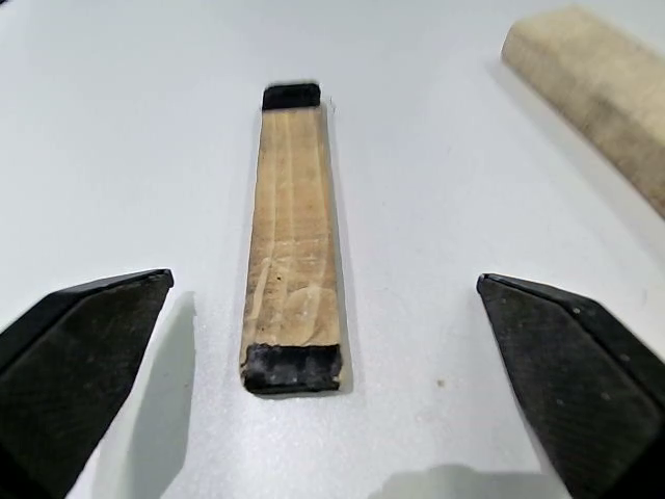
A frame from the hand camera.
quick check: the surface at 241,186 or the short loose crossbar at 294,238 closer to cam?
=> The short loose crossbar at 294,238.
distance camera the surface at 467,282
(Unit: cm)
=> Around 11.0 centimetres.
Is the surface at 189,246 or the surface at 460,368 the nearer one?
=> The surface at 460,368.
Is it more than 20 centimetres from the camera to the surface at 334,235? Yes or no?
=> No.
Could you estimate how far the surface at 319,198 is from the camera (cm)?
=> Around 12.1 centimetres.
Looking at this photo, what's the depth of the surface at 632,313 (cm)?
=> Around 10.1 centimetres.
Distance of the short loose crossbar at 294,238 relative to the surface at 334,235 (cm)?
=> Around 1.9 centimetres.
